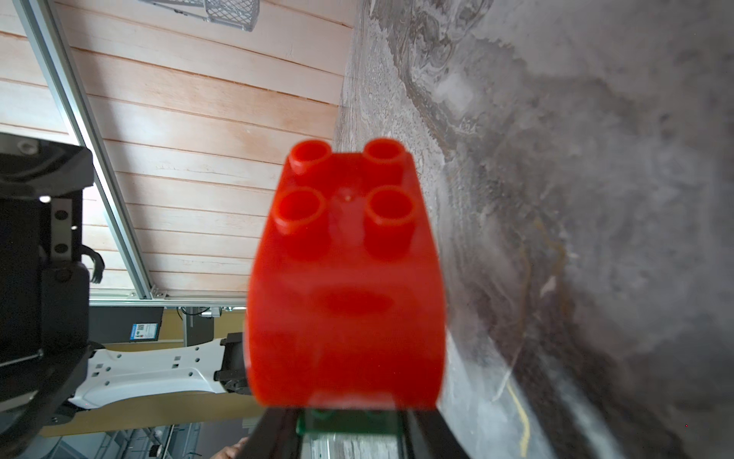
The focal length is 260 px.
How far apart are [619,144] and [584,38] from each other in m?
0.032

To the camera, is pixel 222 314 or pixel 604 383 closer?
pixel 604 383

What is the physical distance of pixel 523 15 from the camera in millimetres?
93

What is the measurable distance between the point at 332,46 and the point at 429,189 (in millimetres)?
373

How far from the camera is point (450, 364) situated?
12.0cm

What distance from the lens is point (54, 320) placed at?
0.493 feet

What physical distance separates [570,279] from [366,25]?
0.335 meters

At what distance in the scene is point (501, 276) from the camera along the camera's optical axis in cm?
9.5

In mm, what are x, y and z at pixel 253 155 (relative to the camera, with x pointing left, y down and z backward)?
(200, -133, -518)

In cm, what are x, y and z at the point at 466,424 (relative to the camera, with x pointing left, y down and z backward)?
(-4.8, 7.7, -10.7)

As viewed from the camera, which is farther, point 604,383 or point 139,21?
point 139,21

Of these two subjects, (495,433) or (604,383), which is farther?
(495,433)

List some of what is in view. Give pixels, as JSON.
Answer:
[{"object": "red brick", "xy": [345, 279]}, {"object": "dark green brick", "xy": [349, 425]}]

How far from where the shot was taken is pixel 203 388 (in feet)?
1.178

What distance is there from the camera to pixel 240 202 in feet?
1.909

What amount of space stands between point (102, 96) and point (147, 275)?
16.48 inches

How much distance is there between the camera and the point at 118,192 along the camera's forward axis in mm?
525

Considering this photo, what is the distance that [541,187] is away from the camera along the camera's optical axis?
0.082 m
